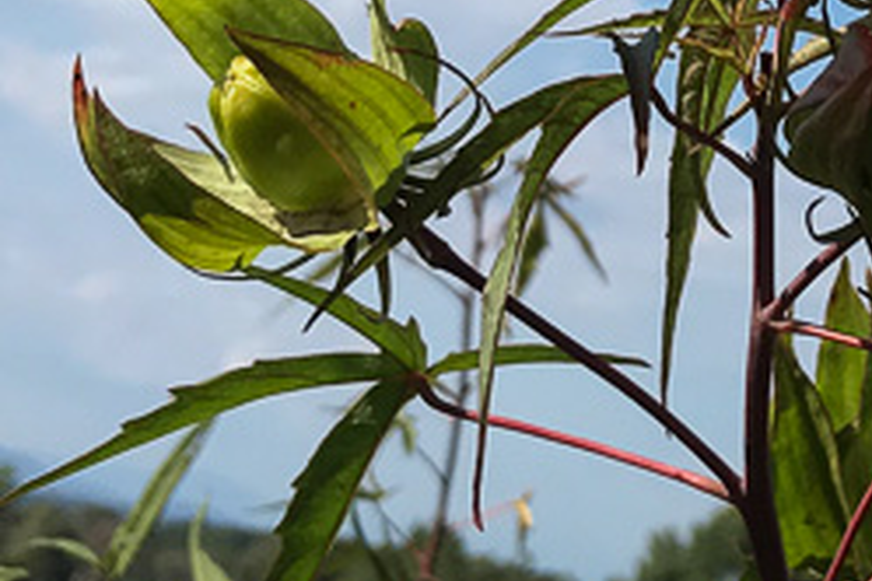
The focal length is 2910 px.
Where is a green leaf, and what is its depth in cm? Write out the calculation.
Position in the image: (523, 211)
Endpoints: (481, 453), (583, 82)
Span in the image = sqrt((583 - 481)^2 + (453 - 82)^2) = 385 px
Actual span: about 5.0 cm
Depth = focal length * actual span / span in the image = 2910 * 5.0 / 385 = 37.8 cm
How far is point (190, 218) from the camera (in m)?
0.403
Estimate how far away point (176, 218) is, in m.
0.403
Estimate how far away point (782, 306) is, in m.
0.404
